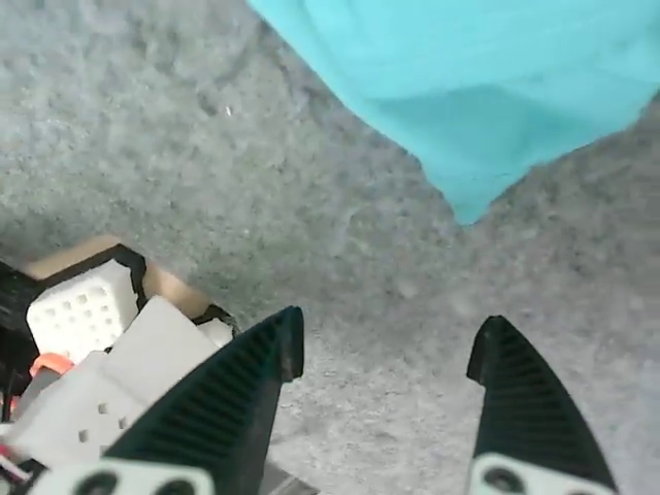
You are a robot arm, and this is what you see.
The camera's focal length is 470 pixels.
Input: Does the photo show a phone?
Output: Nope
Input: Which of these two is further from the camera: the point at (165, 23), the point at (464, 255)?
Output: Of the pair the point at (165, 23) and the point at (464, 255), the one farther out is the point at (464, 255).
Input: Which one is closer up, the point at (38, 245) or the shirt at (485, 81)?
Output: From the camera's viewpoint, the closer of the point at (38, 245) and the shirt at (485, 81) is the shirt at (485, 81).
